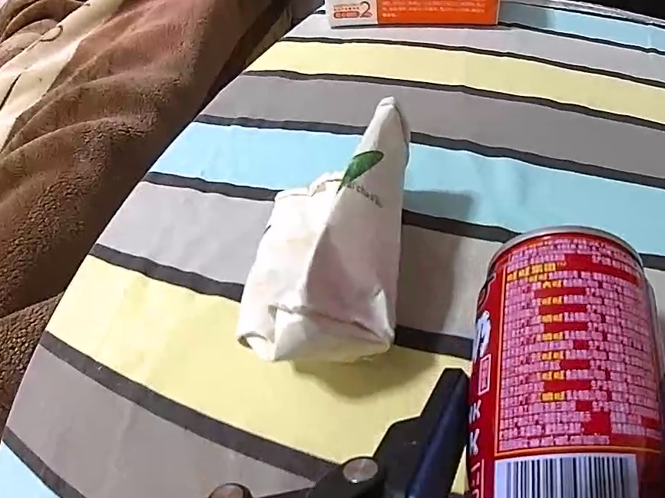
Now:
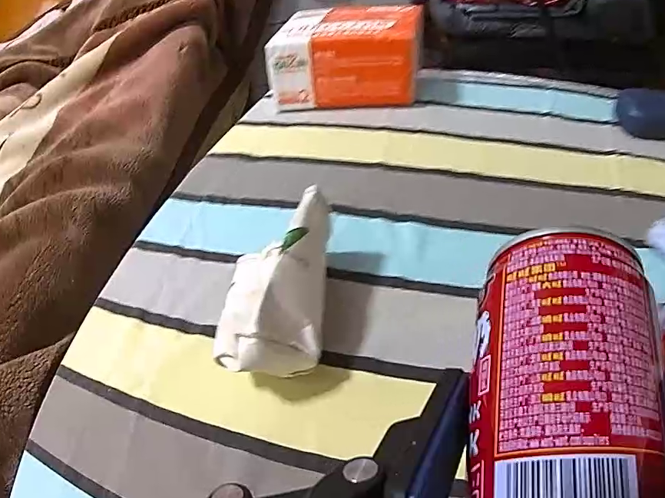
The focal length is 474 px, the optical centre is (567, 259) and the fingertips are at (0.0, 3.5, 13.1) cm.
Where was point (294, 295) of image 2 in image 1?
[361, 248]
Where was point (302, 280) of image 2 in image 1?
[372, 226]
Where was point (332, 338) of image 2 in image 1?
[409, 309]
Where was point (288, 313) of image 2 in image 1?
[351, 274]
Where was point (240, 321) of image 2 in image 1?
[278, 284]
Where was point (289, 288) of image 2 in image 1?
[353, 238]
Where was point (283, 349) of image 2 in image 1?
[341, 328]
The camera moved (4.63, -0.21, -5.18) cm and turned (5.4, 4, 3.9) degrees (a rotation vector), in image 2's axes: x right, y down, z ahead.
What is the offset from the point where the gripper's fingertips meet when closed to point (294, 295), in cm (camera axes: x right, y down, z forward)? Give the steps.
Same point in image 1: (361, 248)
Lens distortion: too large to triangulate
Depth ≈ 17.0 cm
Right of the camera ≈ -11.1 cm
Down from the camera ≈ 1.5 cm
Offset = (right, down, depth) − fingertips = (-11.1, 1.5, 17.0) − (0.0, 3.5, 13.1) = (-11.1, -2.0, 3.9) cm
Between the fingers? no
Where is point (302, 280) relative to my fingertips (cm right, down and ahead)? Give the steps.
Same point in image 1: (372, 226)
Lens distortion: too large to triangulate
Depth ≈ 17.6 cm
Right of the camera ≈ -11.1 cm
Down from the camera ≈ 0.9 cm
Offset = (right, down, depth) − fingertips = (-11.1, 0.9, 17.6) − (0.0, 3.5, 13.1) = (-11.1, -2.6, 4.5) cm
Between the fingers? no
